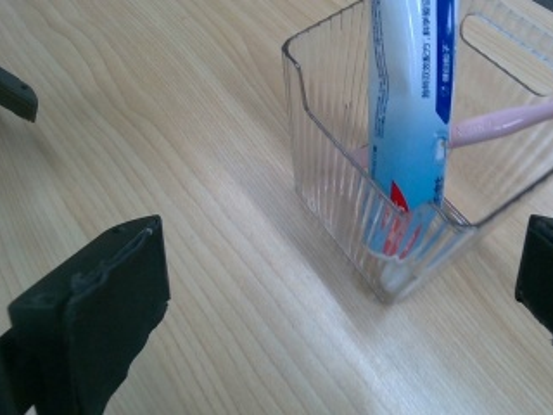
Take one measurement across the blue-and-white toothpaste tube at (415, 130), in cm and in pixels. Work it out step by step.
Actual size ≈ 3.7 cm
Endpoints: (369, 128), (448, 132)
Size in the image = √((448 − 369)² + (132 − 128)²) = 79 px
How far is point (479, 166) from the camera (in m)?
0.236
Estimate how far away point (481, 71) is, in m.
0.186
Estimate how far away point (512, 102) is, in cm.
18.0
